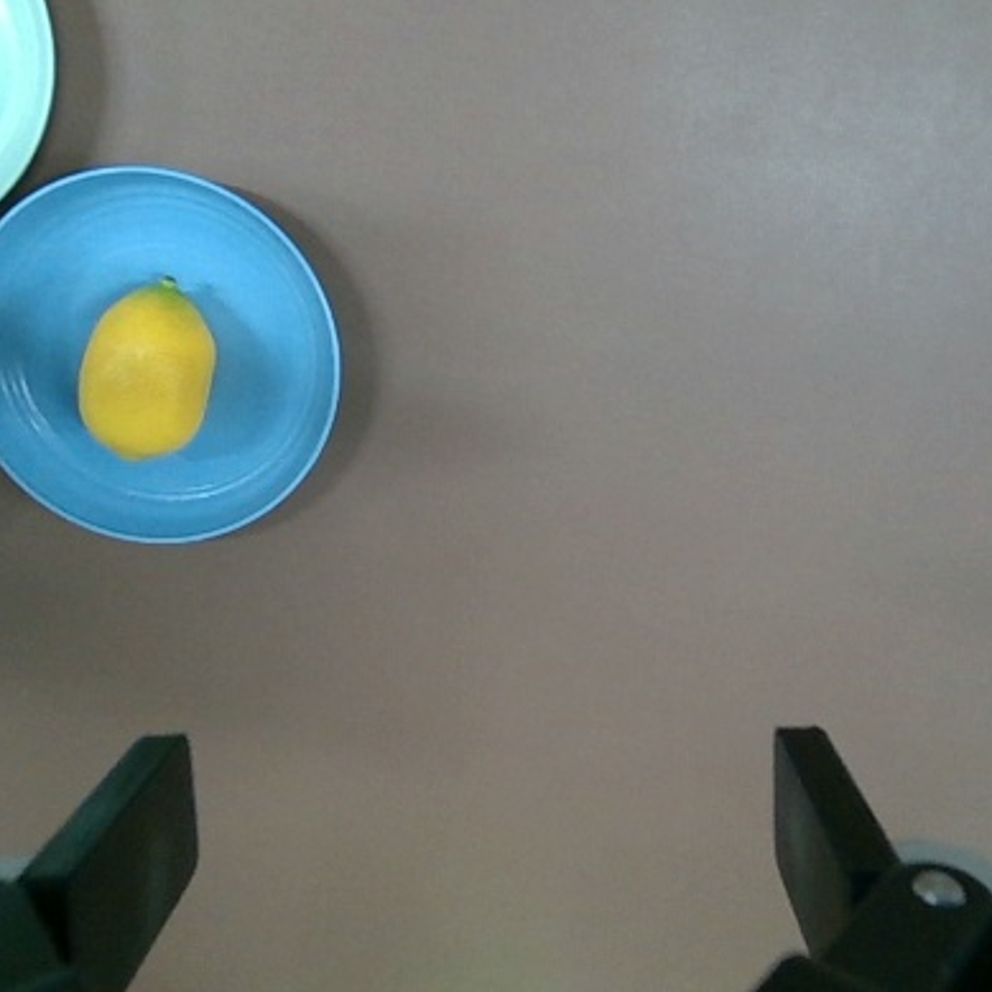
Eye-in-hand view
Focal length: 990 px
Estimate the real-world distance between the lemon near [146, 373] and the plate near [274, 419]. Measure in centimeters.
Roughly 7.7 centimeters.

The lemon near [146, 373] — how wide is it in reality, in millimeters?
Roughly 61 millimeters.

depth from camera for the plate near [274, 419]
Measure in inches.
Roughly 20.8 inches.

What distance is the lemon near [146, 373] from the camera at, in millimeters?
Roughly 469 millimeters.

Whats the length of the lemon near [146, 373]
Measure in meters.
Roughly 0.086 meters.

